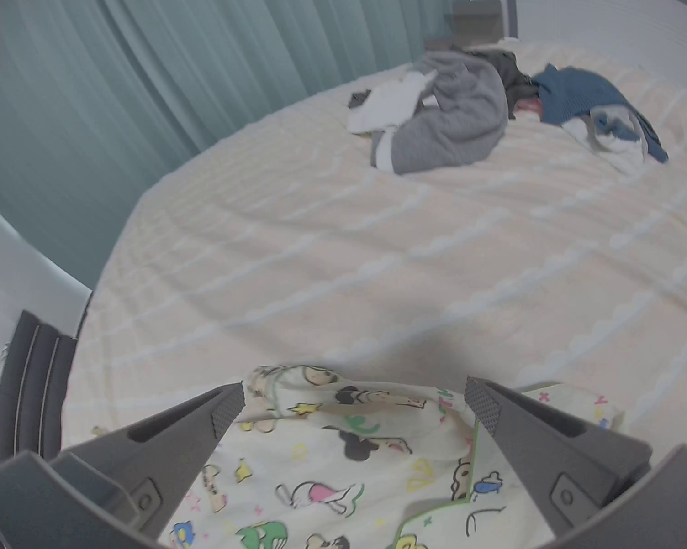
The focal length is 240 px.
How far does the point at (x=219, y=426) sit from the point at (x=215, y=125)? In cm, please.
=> roughly 136 cm
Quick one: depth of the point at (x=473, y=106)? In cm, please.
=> roughly 27 cm
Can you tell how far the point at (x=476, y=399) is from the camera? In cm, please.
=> roughly 8 cm
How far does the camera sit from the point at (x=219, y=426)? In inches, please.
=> roughly 3 in
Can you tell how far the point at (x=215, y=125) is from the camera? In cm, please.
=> roughly 99 cm
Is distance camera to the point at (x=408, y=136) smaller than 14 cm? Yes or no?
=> no
